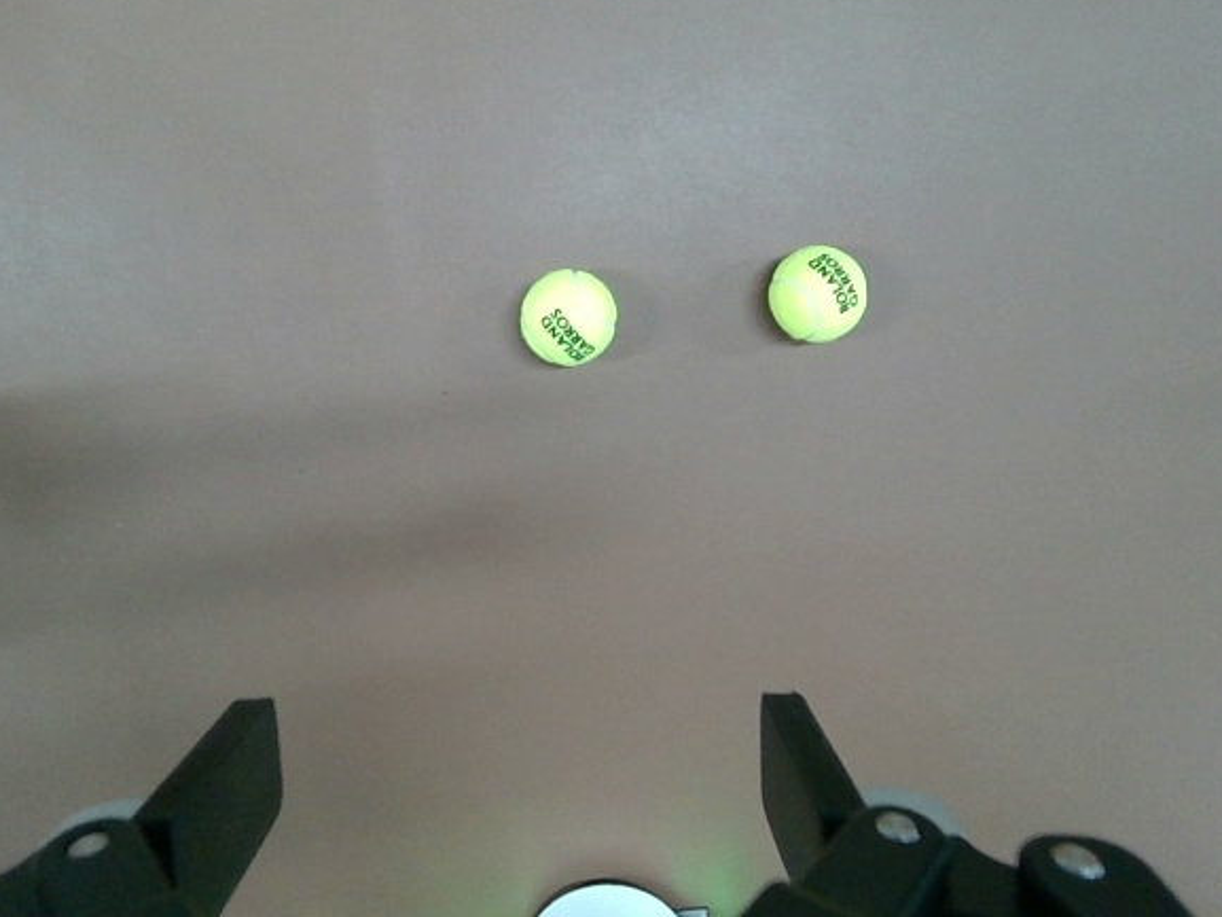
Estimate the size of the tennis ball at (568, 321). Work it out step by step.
True size ≈ 6.6 cm
Edges: (568, 270), (568, 365)
Size in pixels = 365 − 270 = 95 px
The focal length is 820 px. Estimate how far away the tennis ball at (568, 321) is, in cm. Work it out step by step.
Depth = focal length × true size ÷ size in pixels = 820 × 6.6 ÷ 95 = 57.0 cm
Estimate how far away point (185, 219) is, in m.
0.605
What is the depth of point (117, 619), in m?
0.664
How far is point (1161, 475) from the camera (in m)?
0.650
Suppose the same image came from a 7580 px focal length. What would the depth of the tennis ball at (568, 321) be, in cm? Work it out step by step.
Depth = focal length × true size ÷ size in pixels = 7580 × 6.6 ÷ 95 = 526.6 cm
